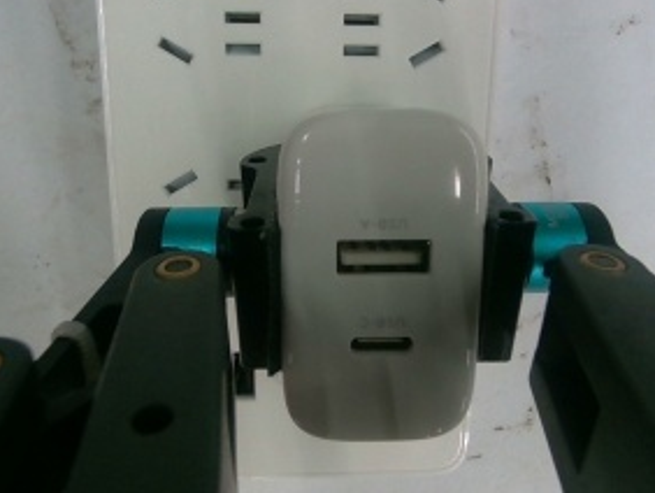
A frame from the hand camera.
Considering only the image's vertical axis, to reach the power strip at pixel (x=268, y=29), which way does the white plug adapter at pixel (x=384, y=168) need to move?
Up.
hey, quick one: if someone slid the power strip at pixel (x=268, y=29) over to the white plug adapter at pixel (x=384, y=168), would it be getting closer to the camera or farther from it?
Closer.
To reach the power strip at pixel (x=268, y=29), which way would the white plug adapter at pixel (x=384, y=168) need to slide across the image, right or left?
Left.
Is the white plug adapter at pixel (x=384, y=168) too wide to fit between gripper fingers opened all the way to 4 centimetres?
No.
